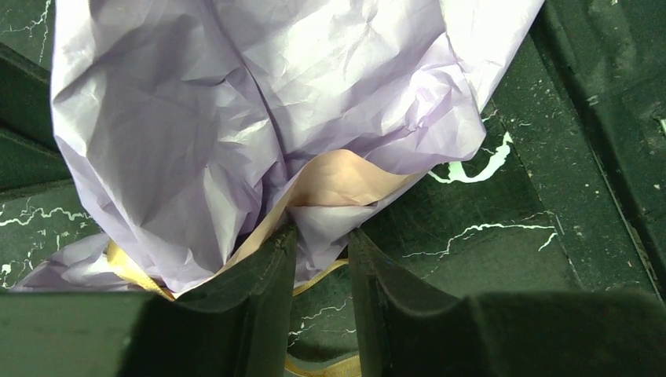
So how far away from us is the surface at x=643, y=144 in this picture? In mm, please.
around 133 mm
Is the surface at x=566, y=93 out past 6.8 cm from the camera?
yes
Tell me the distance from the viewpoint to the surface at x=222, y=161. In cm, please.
around 12.9 cm
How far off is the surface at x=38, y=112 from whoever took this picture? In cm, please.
around 11.1 cm
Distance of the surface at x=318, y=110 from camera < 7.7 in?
yes
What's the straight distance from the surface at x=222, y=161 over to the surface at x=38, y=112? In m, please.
around 0.060 m
